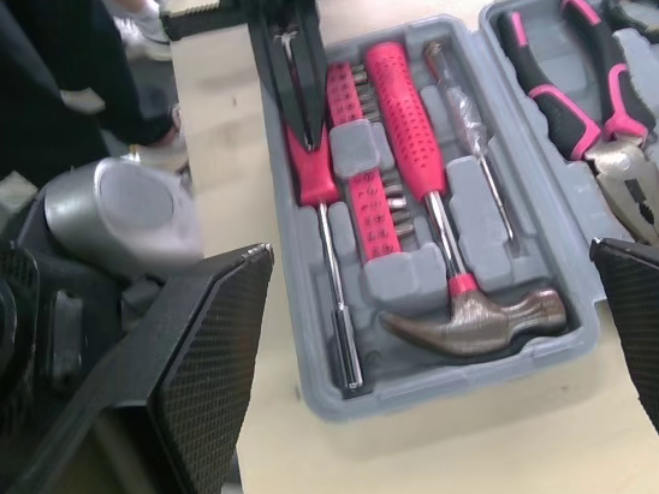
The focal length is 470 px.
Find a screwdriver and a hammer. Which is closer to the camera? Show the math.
Screwdriver: at (319, 192), depth ≈ 22.1 cm
Hammer: at (482, 327), depth ≈ 19.0 cm
Depths: 19.0 < 22.1
Answer: hammer
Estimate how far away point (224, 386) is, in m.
0.071
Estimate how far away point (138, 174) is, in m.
0.355
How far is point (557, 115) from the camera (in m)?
0.228
